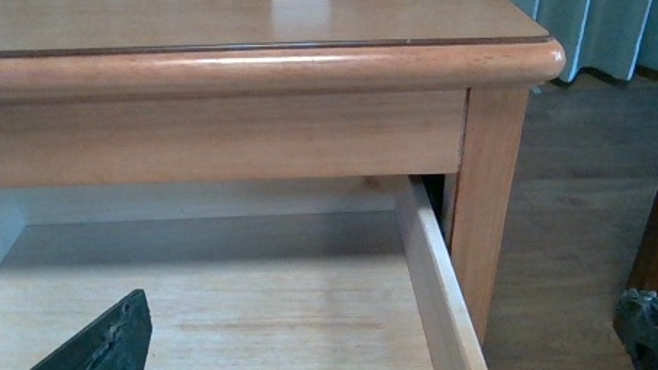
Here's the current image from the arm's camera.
[request] Are my fingertips within 0.1 m of the drawer at (339, 363)?
[reply] no
